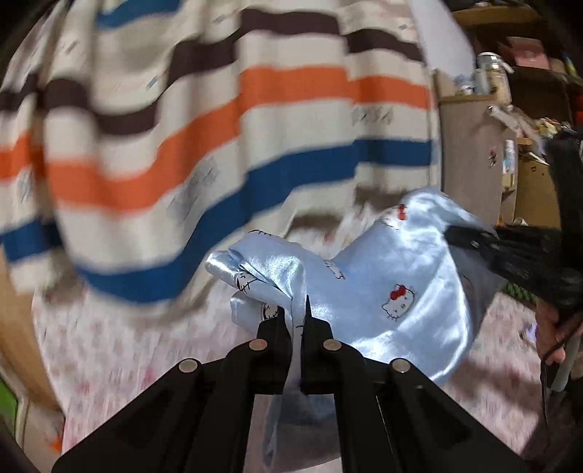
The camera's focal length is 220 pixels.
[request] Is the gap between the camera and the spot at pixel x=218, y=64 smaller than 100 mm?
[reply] No.
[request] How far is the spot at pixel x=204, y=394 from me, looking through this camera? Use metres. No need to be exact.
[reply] Looks like 0.06 m.
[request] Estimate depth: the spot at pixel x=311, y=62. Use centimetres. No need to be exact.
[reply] 27 cm or so.
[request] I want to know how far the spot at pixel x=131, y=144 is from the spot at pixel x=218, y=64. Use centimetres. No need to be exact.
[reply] That's roughly 19 cm.
